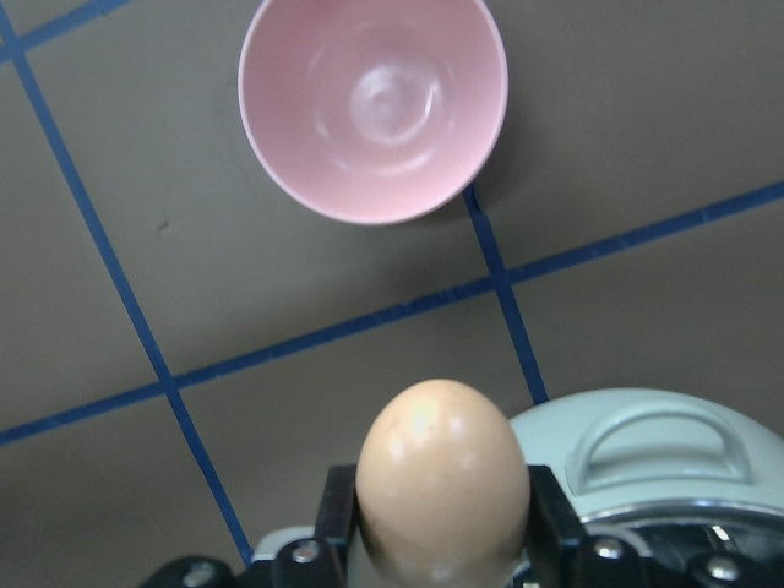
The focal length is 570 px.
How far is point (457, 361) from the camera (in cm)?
36.4
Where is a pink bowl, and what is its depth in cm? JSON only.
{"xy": [374, 98], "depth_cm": 32.6}
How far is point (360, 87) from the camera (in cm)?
32.4
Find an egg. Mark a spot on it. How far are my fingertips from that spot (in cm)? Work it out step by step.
Where the fingertips would meet: pixel (439, 499), depth ≈ 16.0 cm
Egg: pixel (442, 472), depth ≈ 13.2 cm
Forward = object depth - fingertip depth = 13.2 - 16.0 = -2.8 cm
Right of the fingertips ≈ -0.1 cm
Down from the fingertips ≈ -1.7 cm
Distance = √(forward² + right² + down²) = √((-2.8)² + (-0.1)² + (-1.7)²) = 3.3 cm
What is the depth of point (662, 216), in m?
0.33
